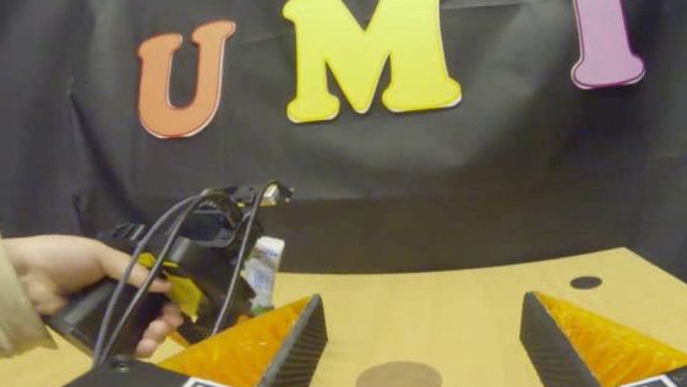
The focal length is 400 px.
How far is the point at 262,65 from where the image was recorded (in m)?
0.828

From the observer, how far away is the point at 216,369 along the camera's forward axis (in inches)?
4.03

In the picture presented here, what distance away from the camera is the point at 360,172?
773 millimetres

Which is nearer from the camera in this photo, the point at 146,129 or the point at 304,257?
the point at 304,257

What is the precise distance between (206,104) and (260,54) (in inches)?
7.57

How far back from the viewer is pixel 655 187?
1.853 ft

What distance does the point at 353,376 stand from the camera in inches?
17.36

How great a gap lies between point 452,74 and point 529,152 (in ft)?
0.724

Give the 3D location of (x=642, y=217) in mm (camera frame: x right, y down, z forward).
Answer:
(563, 79, 596)

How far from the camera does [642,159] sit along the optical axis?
0.564 meters

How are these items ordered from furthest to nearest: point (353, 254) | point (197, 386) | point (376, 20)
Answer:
point (353, 254) → point (376, 20) → point (197, 386)

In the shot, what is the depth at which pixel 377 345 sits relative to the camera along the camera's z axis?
50.8 cm

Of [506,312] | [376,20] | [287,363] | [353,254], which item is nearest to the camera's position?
[287,363]

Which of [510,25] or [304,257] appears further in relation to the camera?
[304,257]

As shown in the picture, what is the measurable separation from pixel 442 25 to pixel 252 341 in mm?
719

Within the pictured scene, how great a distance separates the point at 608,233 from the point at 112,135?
1294mm

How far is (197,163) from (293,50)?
38.0 cm

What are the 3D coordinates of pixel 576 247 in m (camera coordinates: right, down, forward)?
(0.447, 0.141, 0.673)

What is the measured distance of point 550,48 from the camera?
57.6cm

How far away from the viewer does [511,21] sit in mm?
608

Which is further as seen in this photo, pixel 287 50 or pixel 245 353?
pixel 287 50

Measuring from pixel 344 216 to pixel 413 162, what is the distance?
19.0 centimetres

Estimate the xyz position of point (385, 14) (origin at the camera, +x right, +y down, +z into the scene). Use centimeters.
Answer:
(7.2, -40.5, 70.8)
